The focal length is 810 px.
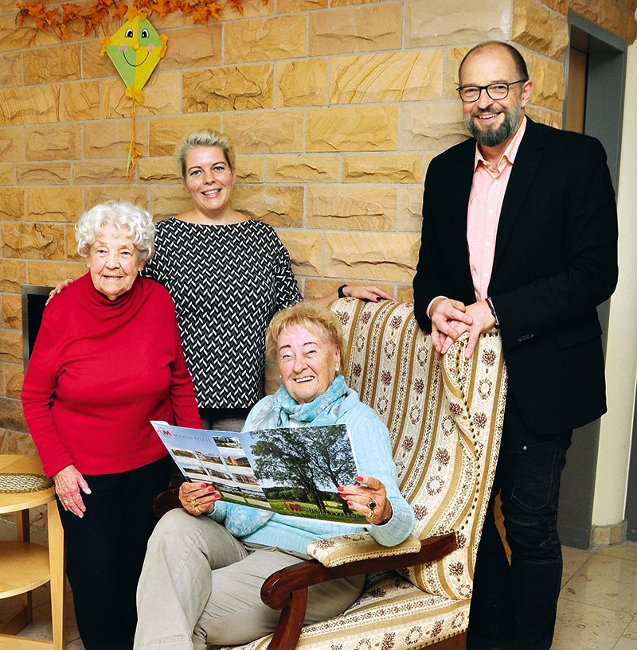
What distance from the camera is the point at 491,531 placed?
2.44 metres

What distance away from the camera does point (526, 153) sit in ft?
6.81

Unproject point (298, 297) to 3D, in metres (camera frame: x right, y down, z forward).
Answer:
(-0.07, -0.09, 2.71)

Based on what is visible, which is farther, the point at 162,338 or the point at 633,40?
the point at 633,40

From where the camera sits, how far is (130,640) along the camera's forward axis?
7.85 ft

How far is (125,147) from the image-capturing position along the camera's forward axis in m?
3.16

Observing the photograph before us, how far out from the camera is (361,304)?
2.45 meters

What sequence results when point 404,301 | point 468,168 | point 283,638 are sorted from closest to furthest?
point 283,638, point 468,168, point 404,301

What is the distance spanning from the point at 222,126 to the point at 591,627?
2159mm

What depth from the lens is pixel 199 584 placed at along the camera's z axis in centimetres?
183

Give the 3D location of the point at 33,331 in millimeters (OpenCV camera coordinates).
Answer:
(-1232, 27, 3482)

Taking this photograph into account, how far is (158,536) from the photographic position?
1.90 m

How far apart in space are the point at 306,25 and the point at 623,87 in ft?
4.16

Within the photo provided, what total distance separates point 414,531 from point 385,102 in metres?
1.35

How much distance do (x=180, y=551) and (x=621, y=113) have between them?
2355mm

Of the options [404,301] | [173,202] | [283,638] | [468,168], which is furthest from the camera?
[173,202]

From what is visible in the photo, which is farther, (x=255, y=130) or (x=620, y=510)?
(x=620, y=510)

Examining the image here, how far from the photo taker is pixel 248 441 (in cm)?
166

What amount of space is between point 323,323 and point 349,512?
1.89 ft

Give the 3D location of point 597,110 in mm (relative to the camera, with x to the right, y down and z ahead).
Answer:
(1086, -837, 3141)

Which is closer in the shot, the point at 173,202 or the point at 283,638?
the point at 283,638

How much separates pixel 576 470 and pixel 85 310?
2.07 meters

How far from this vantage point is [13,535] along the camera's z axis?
134 inches
